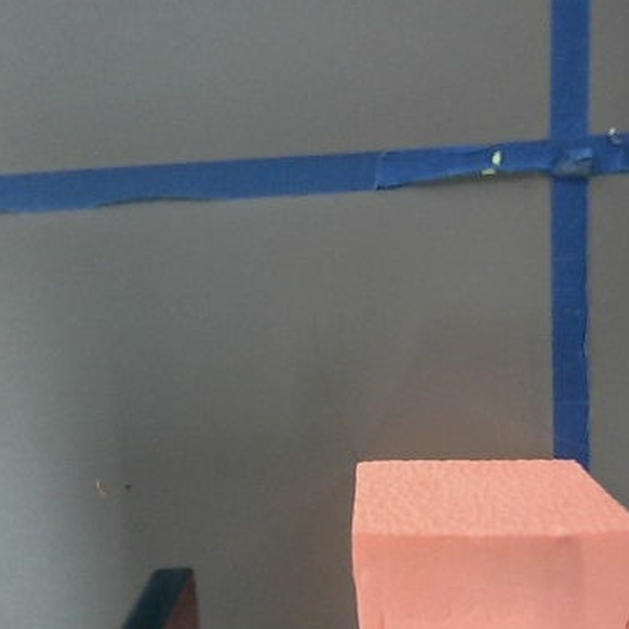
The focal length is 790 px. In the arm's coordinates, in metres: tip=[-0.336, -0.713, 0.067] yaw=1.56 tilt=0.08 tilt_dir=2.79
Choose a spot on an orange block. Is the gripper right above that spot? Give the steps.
Orange block: pixel (499, 570)
Going straight down, the gripper lands at: (432, 586)
Error right in the image ~ 0.013 m
Error up in the image ~ 0.003 m
Image right, in the arm's axes = (cos(yaw), sin(yaw)) = (cos(1.56), sin(1.56)) = (0.011, 1.000)
Image up, in the arm's axes = (-sin(yaw), cos(yaw)) = (-1.000, 0.011)
Move = error right * image right + error up * image up = 0.013 * (0.011, 1.000) + 0.003 * (-1.000, 0.011) = (-0.003, 0.013) m
Target = tip + move = (-0.336, -0.713) + (-0.003, 0.013) = (-0.339, -0.700) m
Length of the move = sqrt((-0.003)**2 + 0.013**2) = 0.013 m
Lined up (within 0.02 m)? 0.013 < 0.02, so yes
